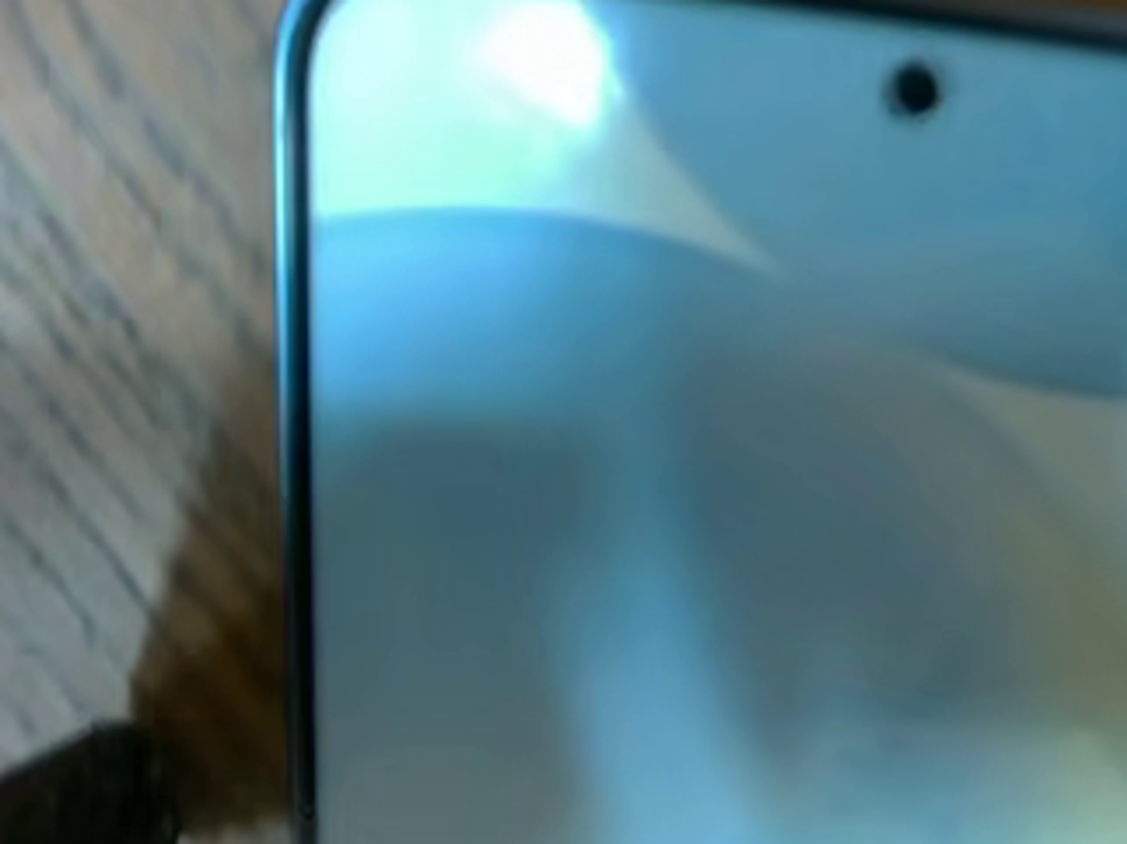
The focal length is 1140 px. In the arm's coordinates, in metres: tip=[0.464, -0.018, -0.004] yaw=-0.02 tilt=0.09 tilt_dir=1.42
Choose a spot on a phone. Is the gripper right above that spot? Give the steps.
Phone: at (873, 323)
Where the gripper would land: (713, 792)
Error right in the image ≈ 0.009 m
Error up in the image ≈ 0.043 m
Image right, in the arm's axes = (cos(yaw), sin(yaw)) = (cos(-0.02), sin(-0.02)) = (1.000, -0.020)
Image up, in the arm's axes = (-sin(yaw), cos(yaw)) = (0.020, 1.000)
Move = error right · image right + error up · image up = 0.009 · (1.000, -0.020) + 0.043 · (0.020, 1.000) = (0.010, 0.043) m
Goal = tip + move = (0.464, -0.018) + (0.010, 0.043) = (0.474, 0.025) m
Distance to move = √(0.010² + 0.043²) = 0.044 m
Lined up (within 0.02 m)? 0.044 ≥ 0.02, so no
